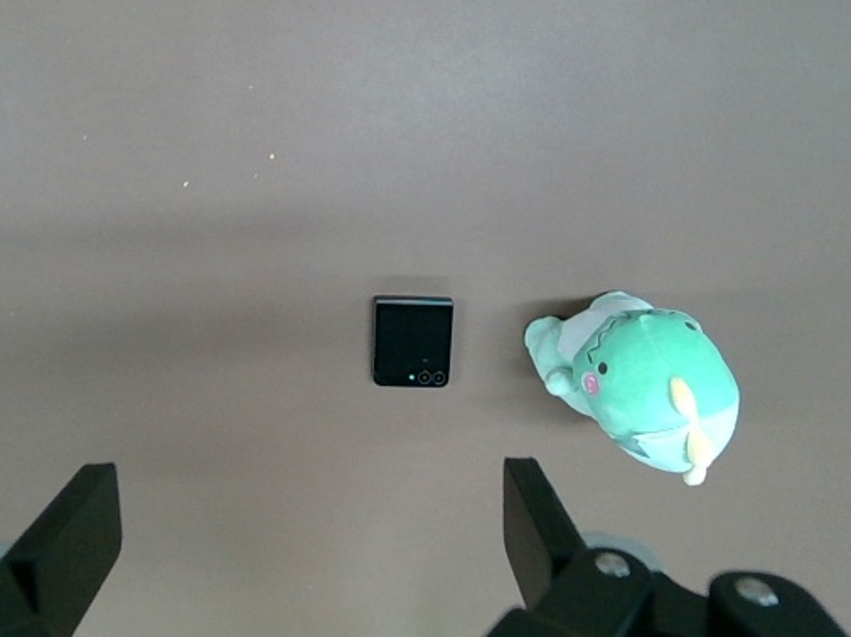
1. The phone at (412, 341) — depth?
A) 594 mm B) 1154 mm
A
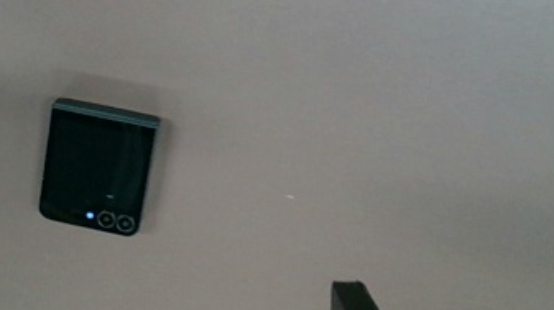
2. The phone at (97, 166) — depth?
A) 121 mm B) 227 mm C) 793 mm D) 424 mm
D
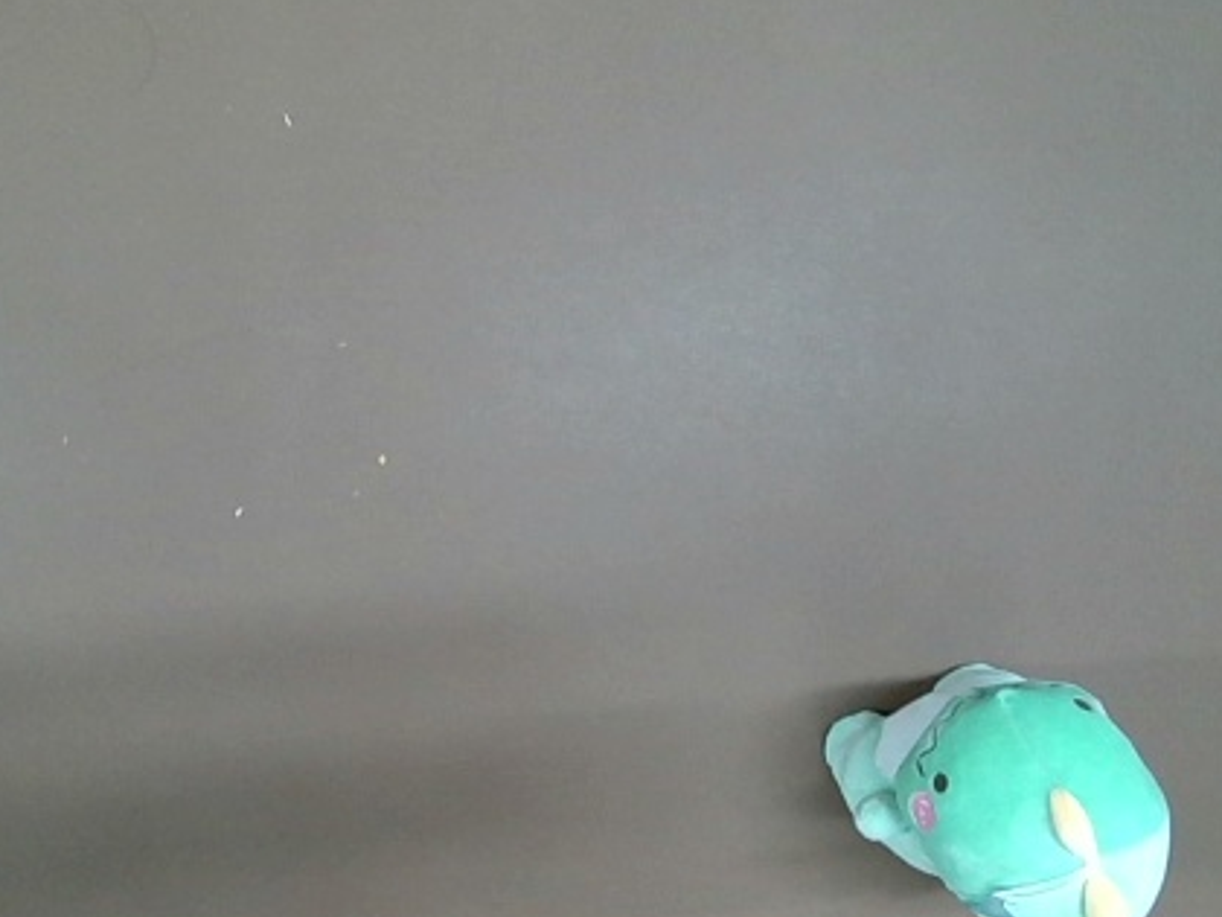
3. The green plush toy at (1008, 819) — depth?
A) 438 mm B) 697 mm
A
